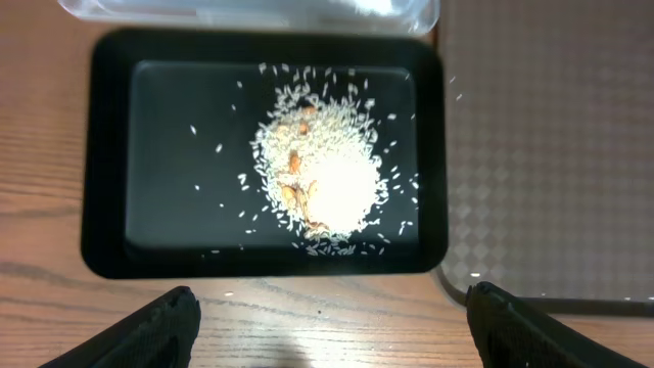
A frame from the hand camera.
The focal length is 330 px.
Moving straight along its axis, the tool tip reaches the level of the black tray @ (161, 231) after 6 inches.
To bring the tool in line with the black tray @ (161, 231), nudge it left.
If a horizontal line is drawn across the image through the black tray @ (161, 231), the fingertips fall below it.
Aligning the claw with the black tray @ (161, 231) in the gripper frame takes 5 inches to the left and 3 inches down.
